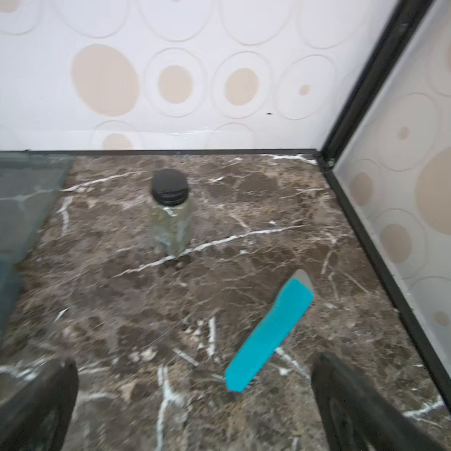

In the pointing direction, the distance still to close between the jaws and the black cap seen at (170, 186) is 193 mm.
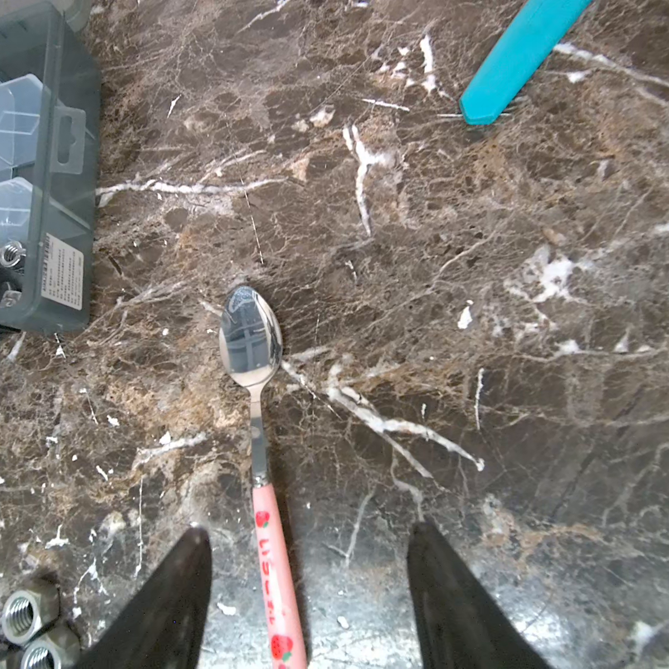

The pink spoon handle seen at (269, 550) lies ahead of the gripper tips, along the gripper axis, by 50 mm.
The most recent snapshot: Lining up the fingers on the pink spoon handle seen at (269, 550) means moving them 18 mm left and 75 mm down.
